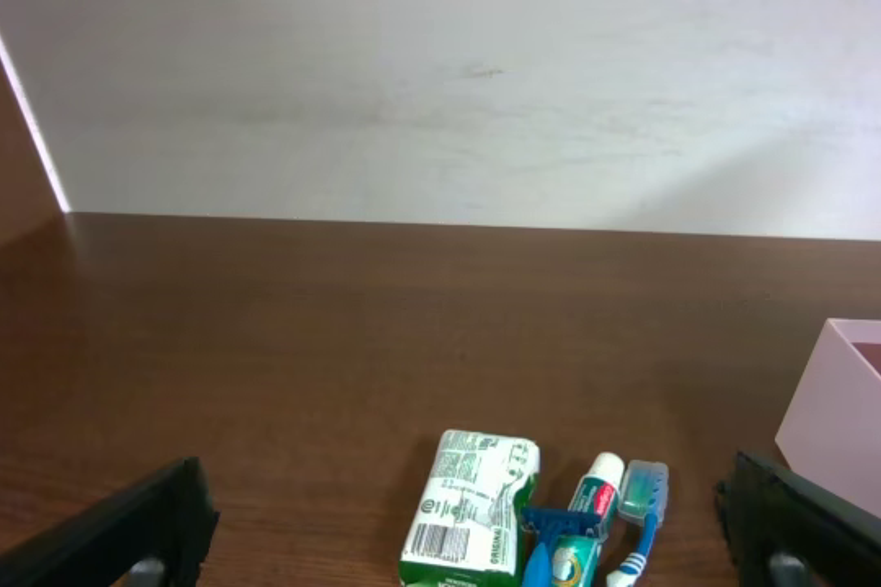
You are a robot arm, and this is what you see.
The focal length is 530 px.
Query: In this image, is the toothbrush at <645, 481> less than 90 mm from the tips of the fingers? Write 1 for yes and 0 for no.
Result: 0
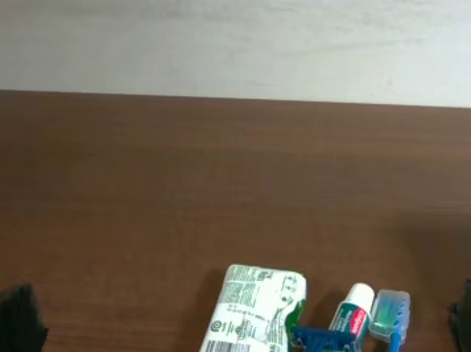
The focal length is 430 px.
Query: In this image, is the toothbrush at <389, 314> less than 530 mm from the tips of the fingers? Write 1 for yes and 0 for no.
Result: 1
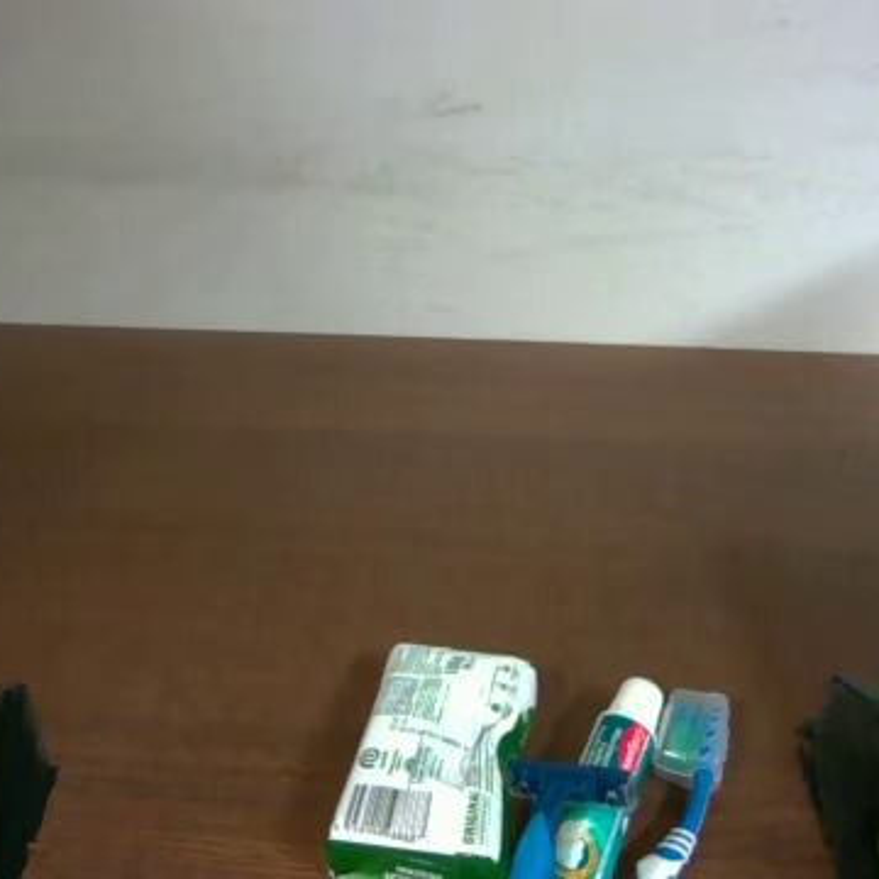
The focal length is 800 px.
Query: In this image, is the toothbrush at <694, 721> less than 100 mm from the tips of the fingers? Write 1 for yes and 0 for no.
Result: 0
